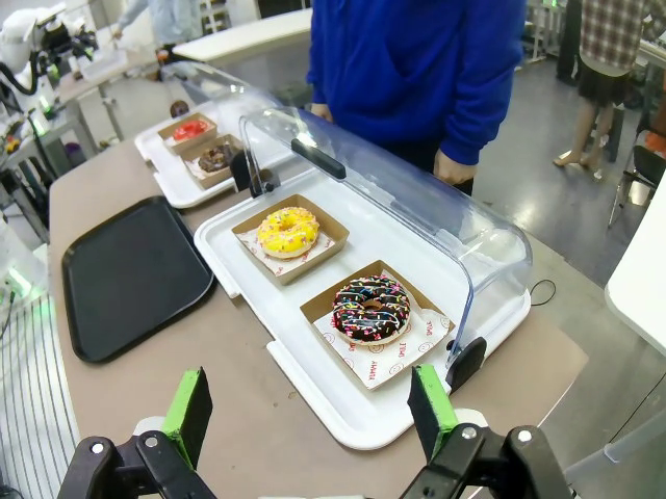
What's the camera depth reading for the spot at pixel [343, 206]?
The distance from the camera to the spot at pixel [343, 206] is 63.7 centimeters.
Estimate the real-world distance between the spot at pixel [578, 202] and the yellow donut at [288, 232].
Measured point to point, the spot at pixel [578, 202] and the yellow donut at [288, 232] are 190.7 centimeters apart.
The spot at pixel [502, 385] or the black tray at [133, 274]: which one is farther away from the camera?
Between the spot at pixel [502, 385] and the black tray at [133, 274], the one lying at greater depth is the black tray at [133, 274].
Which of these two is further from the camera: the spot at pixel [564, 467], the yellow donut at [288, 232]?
For the spot at pixel [564, 467] versus the yellow donut at [288, 232], the deeper object is the spot at pixel [564, 467].
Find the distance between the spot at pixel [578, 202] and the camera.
The image puts the spot at pixel [578, 202] at a depth of 177.8 centimeters.
